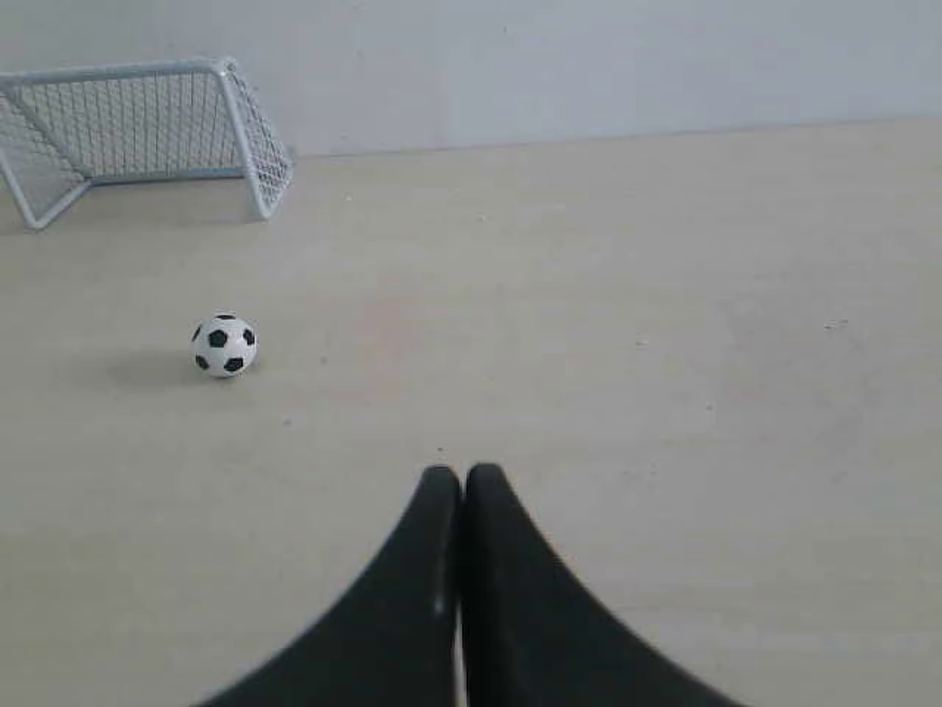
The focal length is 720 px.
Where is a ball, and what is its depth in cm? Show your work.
Position in the image: (225, 346)
Opposite edges: (225, 314), (225, 377)
Size in the image = 377 - 314 = 63 px
True size ≈ 3.6 cm
Distance = focal length × true size / size in the image = 720 × 3.6 / 63 = 41.1 cm
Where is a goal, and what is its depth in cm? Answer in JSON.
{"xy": [149, 121], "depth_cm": 62.3}
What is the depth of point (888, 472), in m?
0.329
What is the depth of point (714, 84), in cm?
60.4
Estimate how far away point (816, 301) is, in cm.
43.2
